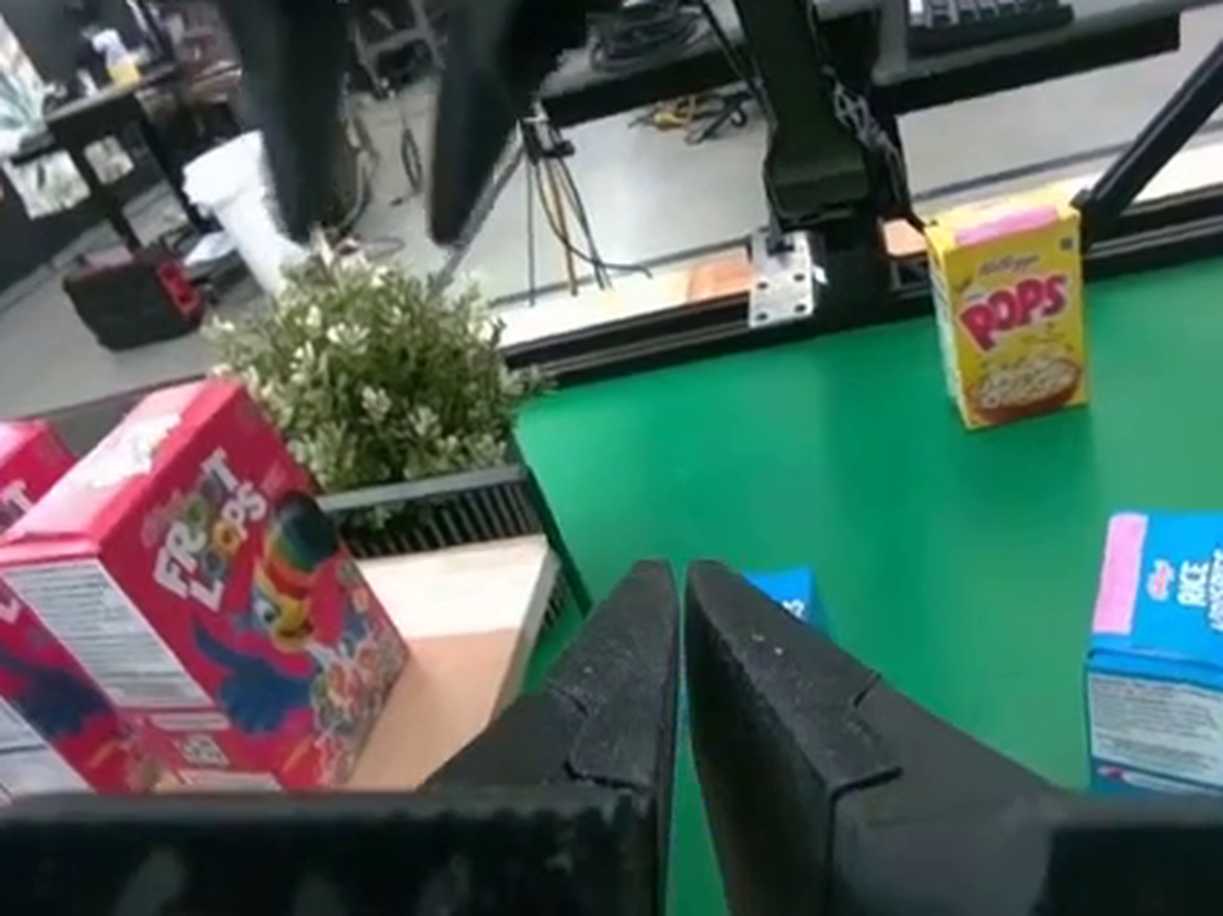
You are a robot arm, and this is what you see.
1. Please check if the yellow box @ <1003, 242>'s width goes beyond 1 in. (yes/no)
yes
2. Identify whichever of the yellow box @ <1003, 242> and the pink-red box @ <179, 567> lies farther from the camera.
yellow box
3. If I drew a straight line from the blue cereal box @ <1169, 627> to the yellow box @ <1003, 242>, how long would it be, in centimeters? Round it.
28
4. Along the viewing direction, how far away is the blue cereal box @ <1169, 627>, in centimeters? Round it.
27
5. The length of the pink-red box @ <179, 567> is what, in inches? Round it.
5
